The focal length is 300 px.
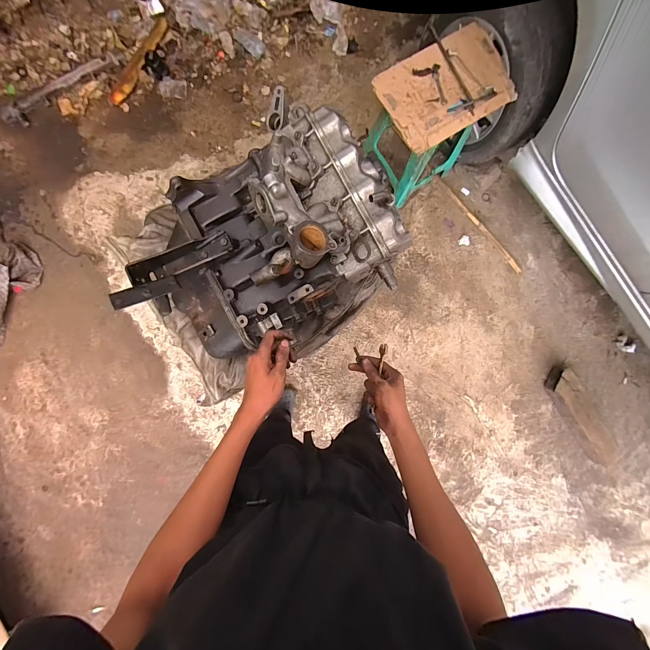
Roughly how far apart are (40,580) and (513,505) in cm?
192.2

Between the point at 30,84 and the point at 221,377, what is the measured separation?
157.5cm

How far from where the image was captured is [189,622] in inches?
8.22

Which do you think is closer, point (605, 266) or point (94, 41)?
point (605, 266)

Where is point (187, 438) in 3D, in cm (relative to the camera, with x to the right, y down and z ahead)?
(-56.1, 46.0, 123.4)

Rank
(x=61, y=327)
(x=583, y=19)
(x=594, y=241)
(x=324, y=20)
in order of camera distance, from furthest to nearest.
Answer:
(x=324, y=20), (x=61, y=327), (x=594, y=241), (x=583, y=19)

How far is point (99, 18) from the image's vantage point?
1247mm

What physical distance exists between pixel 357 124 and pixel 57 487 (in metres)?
1.998

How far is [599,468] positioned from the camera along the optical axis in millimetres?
1364

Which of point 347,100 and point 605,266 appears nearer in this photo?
point 605,266

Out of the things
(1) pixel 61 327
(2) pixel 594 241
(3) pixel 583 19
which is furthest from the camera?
(1) pixel 61 327

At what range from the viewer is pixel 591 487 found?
138.6 centimetres

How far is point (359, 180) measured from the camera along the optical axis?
1.874 ft

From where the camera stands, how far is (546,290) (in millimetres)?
1415

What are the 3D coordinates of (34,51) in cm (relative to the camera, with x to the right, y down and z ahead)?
(-118.2, -111.4, 123.5)

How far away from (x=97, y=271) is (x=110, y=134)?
0.596 metres

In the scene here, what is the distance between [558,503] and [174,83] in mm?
2516

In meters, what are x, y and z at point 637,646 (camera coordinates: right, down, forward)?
(0.251, 0.258, 0.244)

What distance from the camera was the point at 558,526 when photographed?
134.9 centimetres

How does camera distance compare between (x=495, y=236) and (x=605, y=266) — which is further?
(x=495, y=236)

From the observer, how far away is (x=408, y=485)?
0.450 m

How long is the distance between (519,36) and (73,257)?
177.8 cm

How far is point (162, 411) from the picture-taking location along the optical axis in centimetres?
123.3
